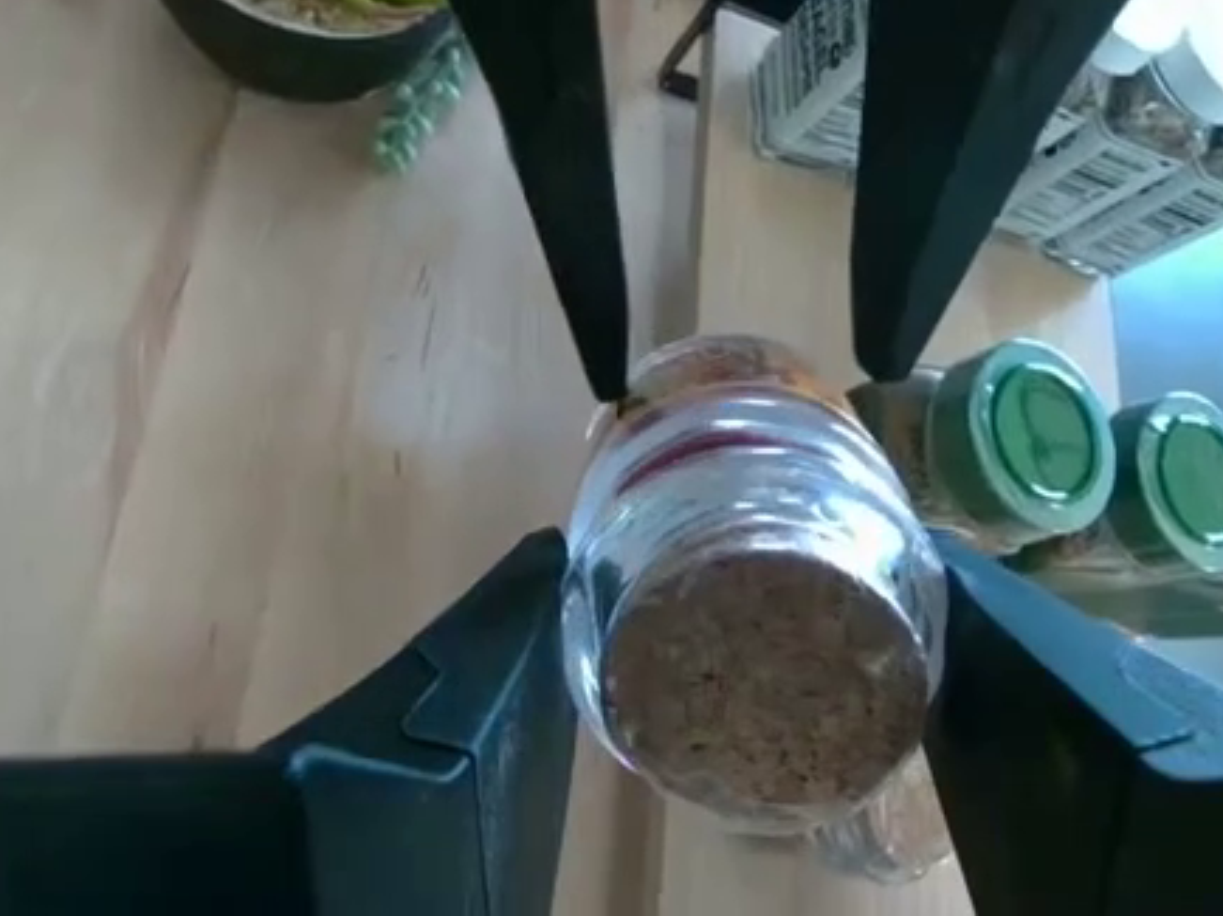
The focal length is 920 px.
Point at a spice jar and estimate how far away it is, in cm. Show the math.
Pixel: (756, 587)
Endpoints: (570, 571), (941, 599)
Span in pixels = sqrt((941 - 570)^2 + (599 - 571)^2) = 372 px
Physical span ≈ 3.6 cm
Depth = focal length * physical span / span in pixels = 920 * 3.6 / 372 = 8.9 cm
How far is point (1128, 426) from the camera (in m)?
0.22
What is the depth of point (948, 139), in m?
0.11
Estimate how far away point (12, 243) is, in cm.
26.3
